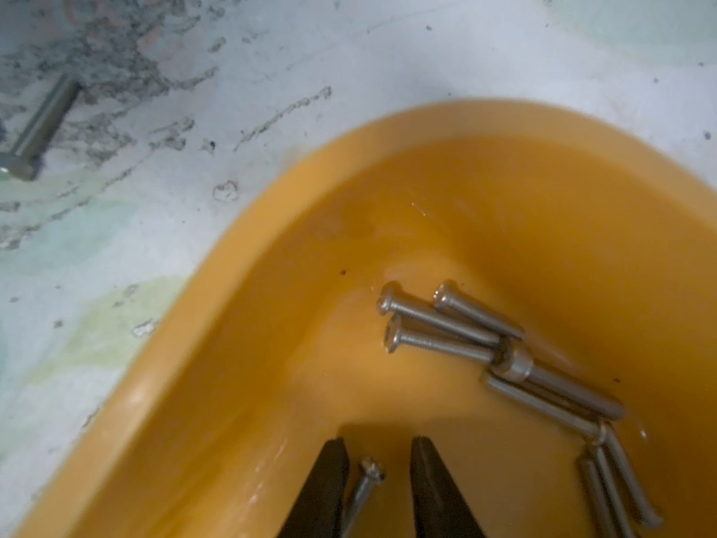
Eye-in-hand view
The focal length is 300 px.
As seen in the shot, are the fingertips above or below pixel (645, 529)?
above

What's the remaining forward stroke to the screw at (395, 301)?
22 mm

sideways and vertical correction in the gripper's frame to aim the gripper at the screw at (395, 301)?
right by 7 mm; up by 38 mm

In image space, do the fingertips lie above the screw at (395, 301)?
no

